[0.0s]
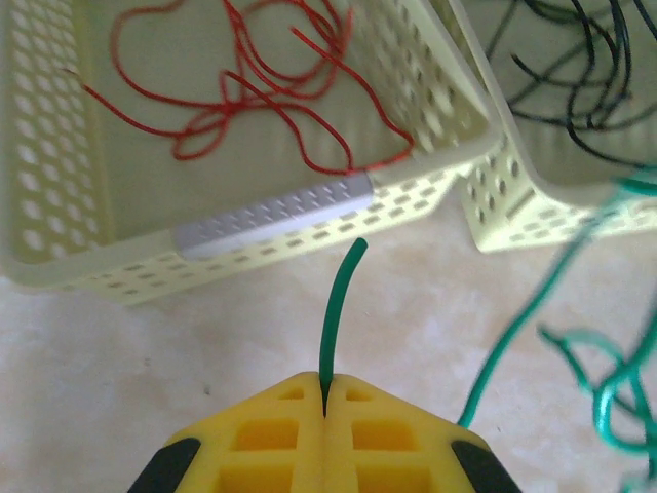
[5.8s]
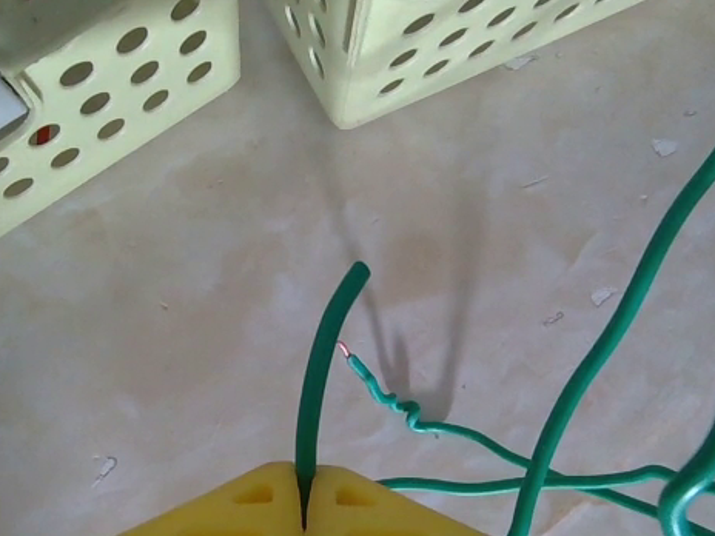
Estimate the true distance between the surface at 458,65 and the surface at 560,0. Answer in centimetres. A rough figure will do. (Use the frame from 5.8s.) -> 3 centimeters.
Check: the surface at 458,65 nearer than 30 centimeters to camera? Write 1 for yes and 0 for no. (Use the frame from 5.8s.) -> 1
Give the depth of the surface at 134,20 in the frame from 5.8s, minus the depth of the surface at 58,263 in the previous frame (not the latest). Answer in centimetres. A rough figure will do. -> -2 centimeters.
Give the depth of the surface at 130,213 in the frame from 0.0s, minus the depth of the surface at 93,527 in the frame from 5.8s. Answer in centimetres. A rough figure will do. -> 9 centimeters.
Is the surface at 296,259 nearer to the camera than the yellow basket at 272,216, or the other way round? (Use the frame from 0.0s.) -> The yellow basket at 272,216.
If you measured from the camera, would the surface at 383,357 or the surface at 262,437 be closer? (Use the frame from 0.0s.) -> The surface at 262,437.
